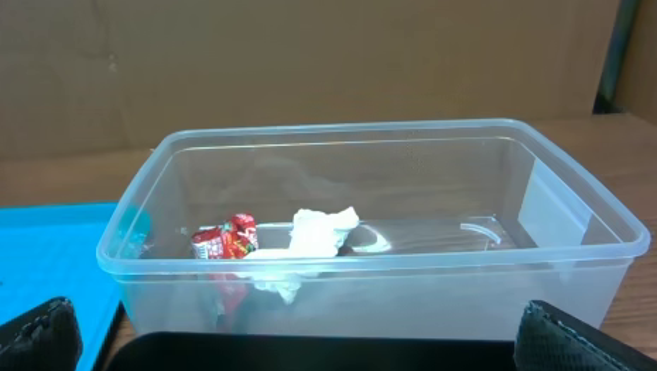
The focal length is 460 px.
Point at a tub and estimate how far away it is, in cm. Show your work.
Location: (441, 257)
Edge pixels: (106, 229), (646, 229)
Apparent size = 646 - 106 = 540 px
Physical size ≈ 30.1 cm
Distance = focal length * physical size / apparent size = 460 * 30.1 / 540 = 25.6 cm
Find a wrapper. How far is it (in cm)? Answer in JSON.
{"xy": [227, 239], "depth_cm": 38.5}
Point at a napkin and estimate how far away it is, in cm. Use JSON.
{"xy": [321, 231], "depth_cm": 37.3}
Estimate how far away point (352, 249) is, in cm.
38.6
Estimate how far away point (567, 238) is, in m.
0.309
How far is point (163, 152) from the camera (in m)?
0.370
